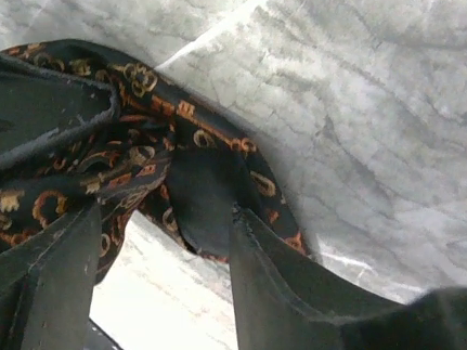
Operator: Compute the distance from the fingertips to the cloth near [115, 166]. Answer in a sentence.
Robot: From the fingertips, the distance to the cloth near [115, 166] comes to 2.1 centimetres.
